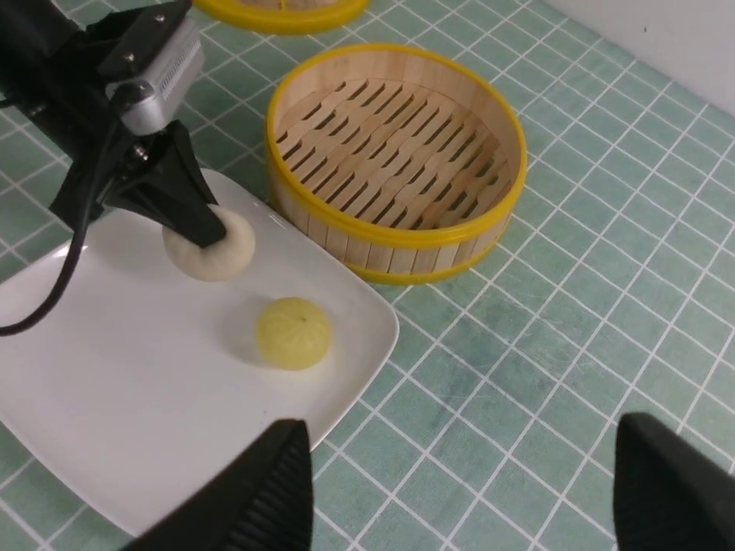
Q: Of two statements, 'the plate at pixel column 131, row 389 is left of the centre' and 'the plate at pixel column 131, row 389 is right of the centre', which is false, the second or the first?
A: the second
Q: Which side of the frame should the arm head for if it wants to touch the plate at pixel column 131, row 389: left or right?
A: left
